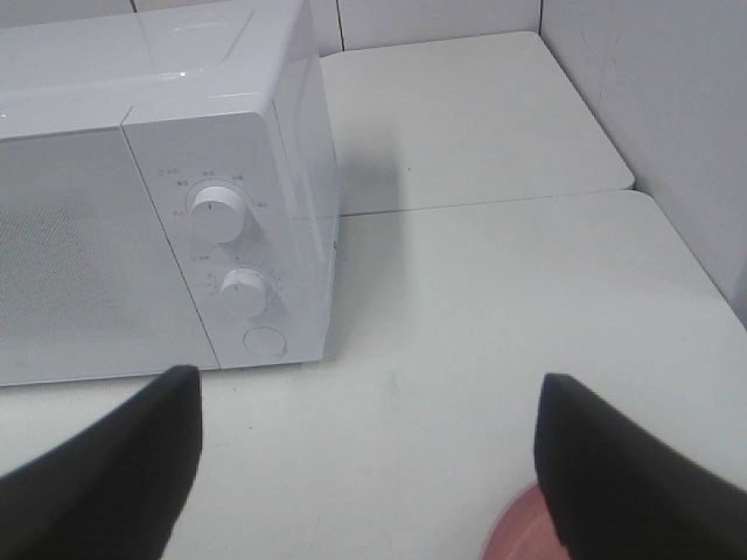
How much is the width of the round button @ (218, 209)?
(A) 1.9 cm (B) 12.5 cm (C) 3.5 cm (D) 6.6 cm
C
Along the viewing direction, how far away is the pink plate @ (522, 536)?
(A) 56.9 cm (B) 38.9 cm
B
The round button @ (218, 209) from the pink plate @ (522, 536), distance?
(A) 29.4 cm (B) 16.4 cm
A
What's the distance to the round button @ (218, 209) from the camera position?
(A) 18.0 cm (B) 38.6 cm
B
